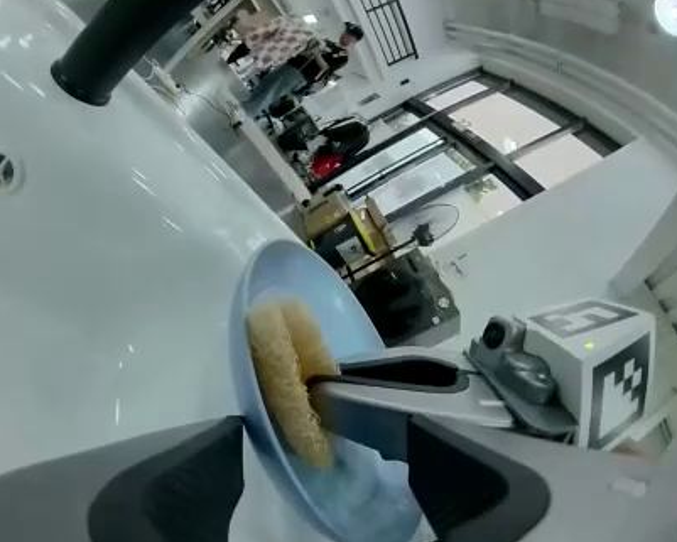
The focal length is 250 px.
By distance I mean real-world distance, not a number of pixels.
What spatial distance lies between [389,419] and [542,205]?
3.147m

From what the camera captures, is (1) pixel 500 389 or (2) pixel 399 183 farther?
(2) pixel 399 183

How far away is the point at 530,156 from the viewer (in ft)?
9.676

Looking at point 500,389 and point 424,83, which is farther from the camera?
point 424,83

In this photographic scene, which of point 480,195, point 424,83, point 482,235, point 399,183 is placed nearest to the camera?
point 482,235

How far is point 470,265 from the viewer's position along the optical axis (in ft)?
7.708

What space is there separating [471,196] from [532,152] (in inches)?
47.81

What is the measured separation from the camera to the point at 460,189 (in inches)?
125.74

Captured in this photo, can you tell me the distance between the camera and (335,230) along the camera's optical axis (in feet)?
7.784

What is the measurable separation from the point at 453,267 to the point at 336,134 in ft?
9.214

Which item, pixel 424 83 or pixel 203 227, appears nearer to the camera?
pixel 203 227

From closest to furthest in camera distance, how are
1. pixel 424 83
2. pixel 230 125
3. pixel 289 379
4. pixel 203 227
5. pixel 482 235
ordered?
pixel 289 379
pixel 203 227
pixel 230 125
pixel 482 235
pixel 424 83

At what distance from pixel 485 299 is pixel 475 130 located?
116.16 inches

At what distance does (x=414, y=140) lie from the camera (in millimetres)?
3975

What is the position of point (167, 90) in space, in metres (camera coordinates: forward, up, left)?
(1.194, 1.116, 0.996)

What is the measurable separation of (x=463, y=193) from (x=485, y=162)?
62.4 cm

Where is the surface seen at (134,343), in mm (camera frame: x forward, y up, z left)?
(93, -31, 93)

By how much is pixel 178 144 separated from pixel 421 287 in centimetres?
162.8

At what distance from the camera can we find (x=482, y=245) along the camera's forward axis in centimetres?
239.3

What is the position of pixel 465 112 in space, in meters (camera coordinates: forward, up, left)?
(3.868, 2.763, -2.183)

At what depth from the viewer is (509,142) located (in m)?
3.196

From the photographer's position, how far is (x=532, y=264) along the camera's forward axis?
2.091 m

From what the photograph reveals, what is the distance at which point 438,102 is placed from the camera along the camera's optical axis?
168.83 inches
